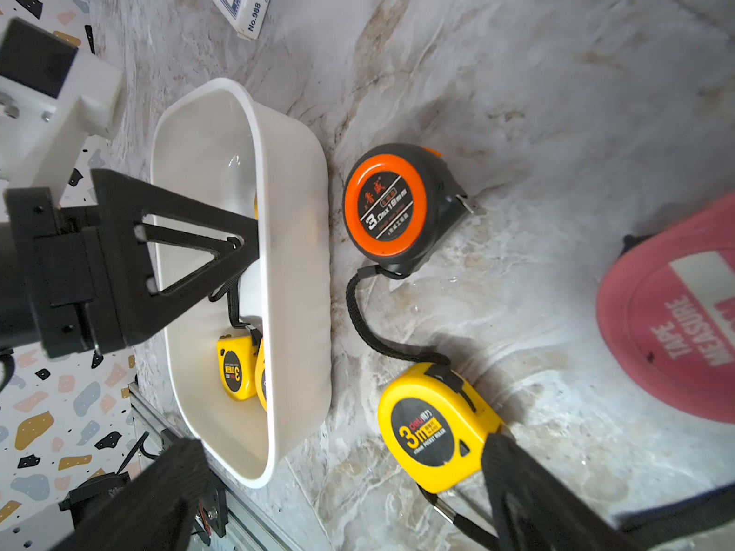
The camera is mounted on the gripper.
Am I right that the orange-and-black tape measure at 393,204 is closer to the camera than the point at 220,173, or not? yep
Am I right that the point at 321,430 is closer to the camera than the point at 435,46, or not? nope
Depth reading at the point at 670,23? I need it in meters. 0.113 metres
How far do you reckon the point at 702,294 is from the orange-and-black tape measure at 393,204? I need it in meters. 0.105 metres
Not the pixel distance, the real one: how far is the point at 648,176 from the point at 56,302? I need it in meters. 0.228 metres
